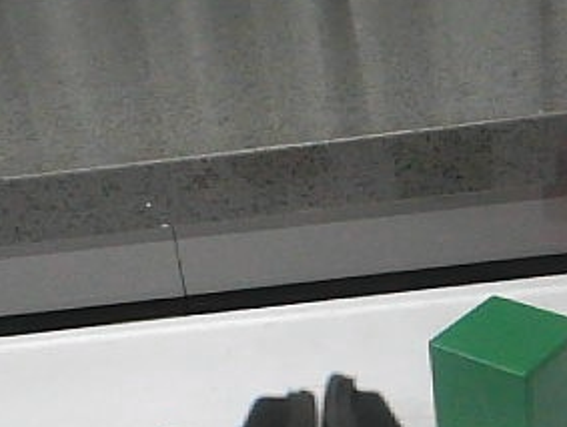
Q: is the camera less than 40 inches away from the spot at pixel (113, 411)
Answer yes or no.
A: yes
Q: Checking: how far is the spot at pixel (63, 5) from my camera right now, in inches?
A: 40.1 inches
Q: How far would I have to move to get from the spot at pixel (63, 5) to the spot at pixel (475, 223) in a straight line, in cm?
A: 61.9 centimeters
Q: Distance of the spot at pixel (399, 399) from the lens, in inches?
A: 18.1 inches
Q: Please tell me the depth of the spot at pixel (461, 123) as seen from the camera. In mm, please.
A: 513 millimeters
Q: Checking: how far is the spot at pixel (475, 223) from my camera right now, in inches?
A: 21.3 inches
